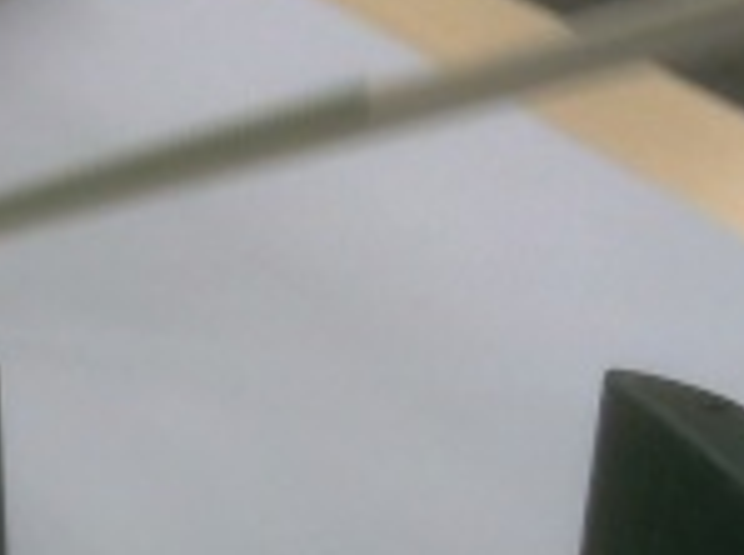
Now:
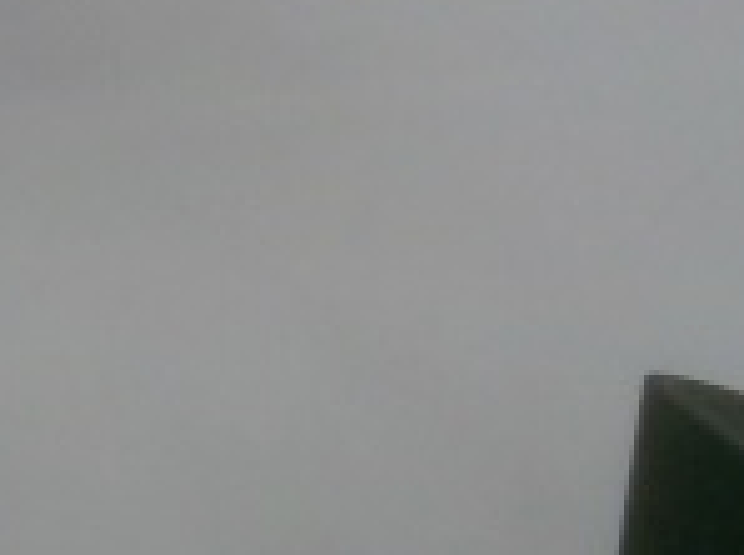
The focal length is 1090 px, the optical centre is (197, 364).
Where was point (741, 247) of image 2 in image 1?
[526, 446]
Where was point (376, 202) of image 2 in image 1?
[229, 400]
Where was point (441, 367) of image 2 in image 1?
out of view
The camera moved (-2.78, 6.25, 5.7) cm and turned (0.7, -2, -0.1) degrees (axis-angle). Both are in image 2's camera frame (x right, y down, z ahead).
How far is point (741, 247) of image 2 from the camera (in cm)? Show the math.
Same point in image 1: (526, 446)
Lens distortion: small
With the camera's turn undone = (526, 446) rotated by (-0.7, 2, 0.1) degrees = (568, 461)
Shift in y = 461 - 247 = 214 px
Pixels from centre = 461 - 364 = 97 px
Depth = (focal length × move down - pixels from centre × move ahead) / shift = (1090 × 6.25 - 97 × 5.7) / 214 = (6812.5 - 552.9) / 214 = 6259.6 / 214 = 29.3 cm
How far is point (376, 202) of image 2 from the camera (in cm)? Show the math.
Same point in image 1: (229, 400)
Lens distortion: small
With the camera's turn undone = (229, 400) rotated by (-0.7, 2, 0.1) degrees = (267, 413)
Shift in y = 413 - 202 = 211 px
Pixels from centre = 413 - 364 = 49 px
Depth = (focal length × move down - pixels from centre × move ahead) / shift = (1090 × 6.25 - 49 × 5.7) / 211 = (6812.5 - 279.3) / 211 = 6533.2 / 211 = 31.0 cm
